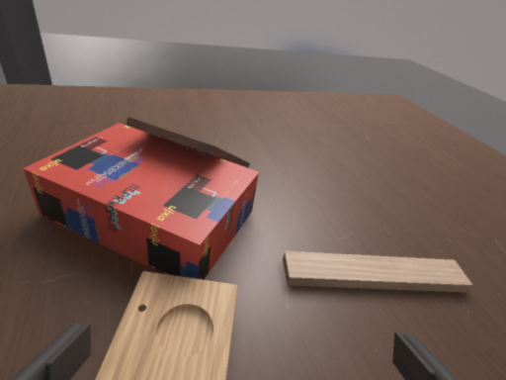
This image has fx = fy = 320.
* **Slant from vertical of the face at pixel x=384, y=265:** 90°
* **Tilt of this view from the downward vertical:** 54°
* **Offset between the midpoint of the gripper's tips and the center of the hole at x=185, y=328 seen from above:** 4 centimetres
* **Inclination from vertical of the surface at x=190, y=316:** 90°
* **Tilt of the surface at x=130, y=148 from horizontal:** 0°
